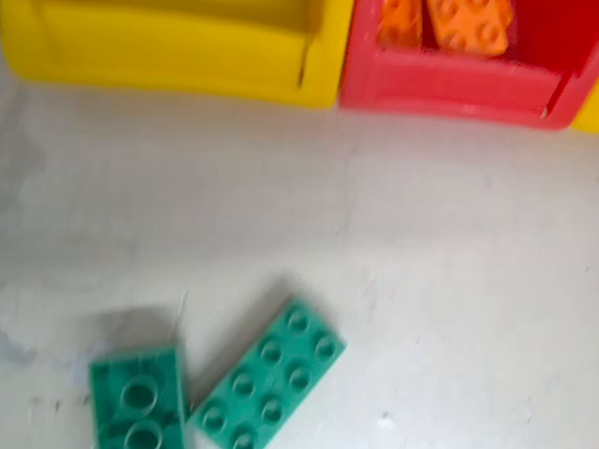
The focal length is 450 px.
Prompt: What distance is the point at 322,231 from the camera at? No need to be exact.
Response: 22cm

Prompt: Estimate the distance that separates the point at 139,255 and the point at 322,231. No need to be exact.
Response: 8cm

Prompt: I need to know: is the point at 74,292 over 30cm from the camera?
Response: No

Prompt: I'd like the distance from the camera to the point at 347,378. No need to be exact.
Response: 22cm

